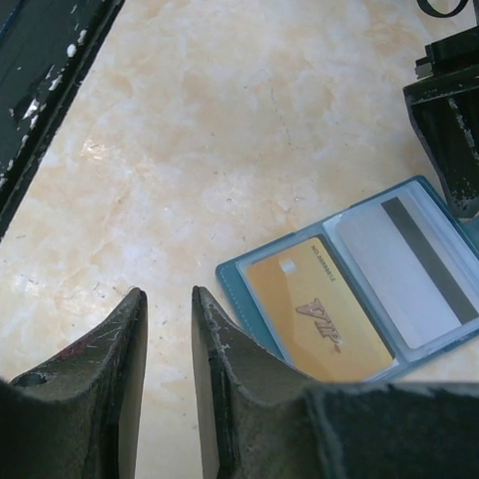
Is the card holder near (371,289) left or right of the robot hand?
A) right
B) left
A

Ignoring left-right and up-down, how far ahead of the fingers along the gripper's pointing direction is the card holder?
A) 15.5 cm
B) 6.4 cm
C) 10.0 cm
B

